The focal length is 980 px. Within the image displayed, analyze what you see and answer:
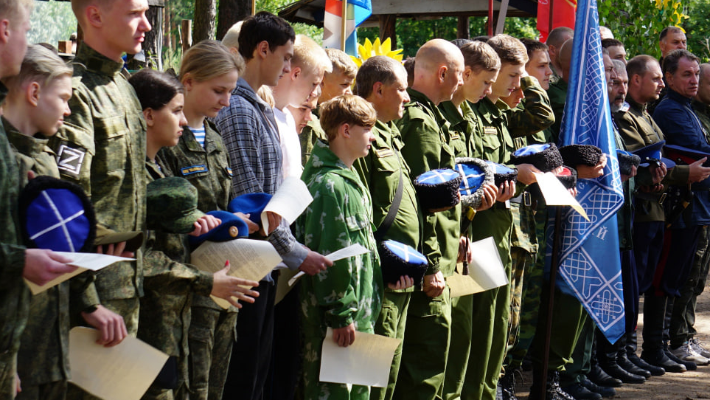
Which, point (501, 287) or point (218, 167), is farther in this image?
point (501, 287)

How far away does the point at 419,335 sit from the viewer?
478 cm

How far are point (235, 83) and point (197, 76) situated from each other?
0.48 feet

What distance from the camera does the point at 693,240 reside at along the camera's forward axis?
24.2 feet

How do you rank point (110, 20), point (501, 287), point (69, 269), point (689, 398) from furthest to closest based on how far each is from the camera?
point (689, 398), point (501, 287), point (110, 20), point (69, 269)

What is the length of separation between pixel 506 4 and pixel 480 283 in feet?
17.9

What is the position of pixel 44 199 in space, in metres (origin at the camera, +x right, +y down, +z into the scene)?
(-0.83, 0.00, 2.66)

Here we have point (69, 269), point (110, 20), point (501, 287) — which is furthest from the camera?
point (501, 287)

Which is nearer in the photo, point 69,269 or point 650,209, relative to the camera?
point 69,269

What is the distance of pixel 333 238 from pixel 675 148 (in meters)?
3.95

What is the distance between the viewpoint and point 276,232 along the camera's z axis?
3.82 m

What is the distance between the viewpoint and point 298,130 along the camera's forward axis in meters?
4.86

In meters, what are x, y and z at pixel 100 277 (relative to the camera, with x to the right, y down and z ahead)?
(-0.81, 0.25, 3.15)

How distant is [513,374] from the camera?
5952 mm

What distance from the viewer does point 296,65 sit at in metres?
4.46

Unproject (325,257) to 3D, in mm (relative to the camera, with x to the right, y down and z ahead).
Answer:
(-117, 228, 3930)

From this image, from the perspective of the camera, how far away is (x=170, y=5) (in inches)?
2290

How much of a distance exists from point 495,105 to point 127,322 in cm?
314

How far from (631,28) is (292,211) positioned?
29.5 ft

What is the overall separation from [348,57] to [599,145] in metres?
1.76

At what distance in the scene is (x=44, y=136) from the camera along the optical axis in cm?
294

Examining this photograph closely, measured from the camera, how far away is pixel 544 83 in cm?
647

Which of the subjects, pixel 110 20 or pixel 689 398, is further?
pixel 689 398
